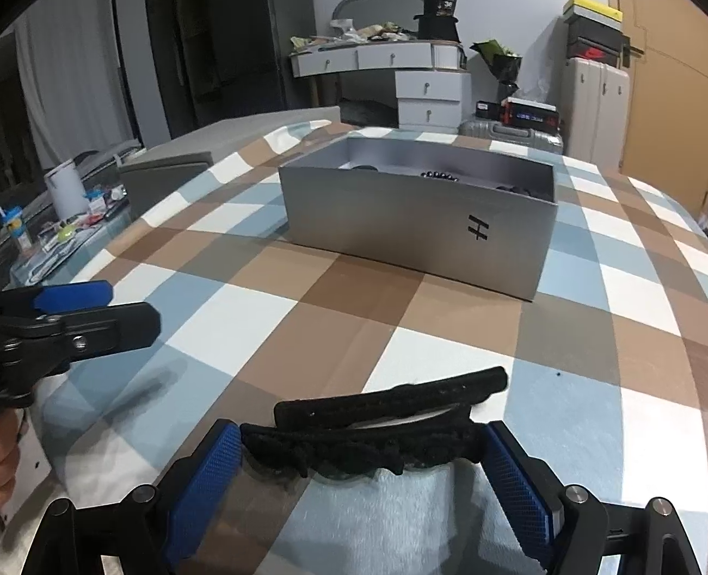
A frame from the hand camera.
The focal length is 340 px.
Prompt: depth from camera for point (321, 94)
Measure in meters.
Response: ~1.930 meters

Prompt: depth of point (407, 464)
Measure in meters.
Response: ~0.115 meters

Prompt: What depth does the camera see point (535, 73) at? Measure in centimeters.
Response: ~148.4 centimeters

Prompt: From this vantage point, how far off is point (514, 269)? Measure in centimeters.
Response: ~17.9 centimeters

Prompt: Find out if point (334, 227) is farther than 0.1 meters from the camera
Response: Yep

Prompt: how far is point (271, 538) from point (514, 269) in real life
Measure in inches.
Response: ~7.2 inches

